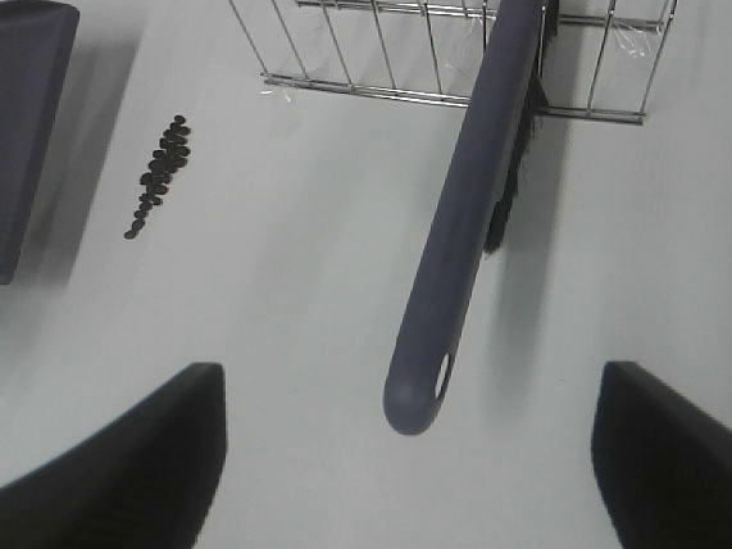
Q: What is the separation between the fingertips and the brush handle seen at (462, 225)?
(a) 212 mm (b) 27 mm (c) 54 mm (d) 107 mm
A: (a) 212 mm
